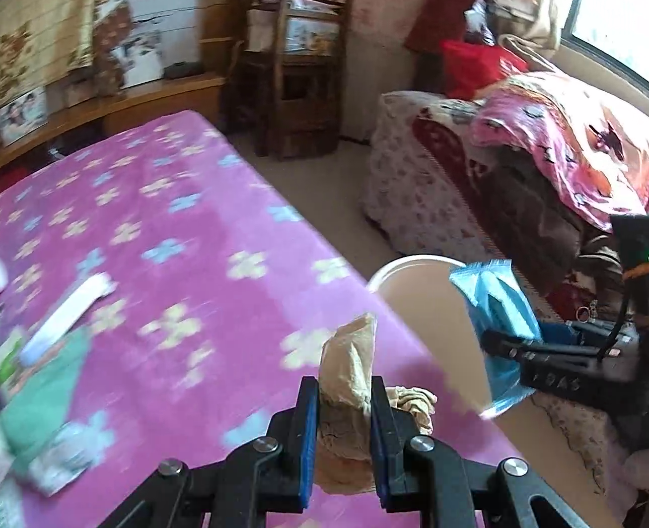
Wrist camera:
nearer the camera, the packet @ x=495, y=314 or the purple flowered table @ x=162, y=243 = packet
distance camera to the wooden chair @ x=298, y=67 (mm) = 1222
farther target (the surface at x=99, y=343, the crumpled brown paper wad @ x=349, y=364) = surface at x=99, y=343
the white tube @ x=72, y=309 camera depth (mm) = 195
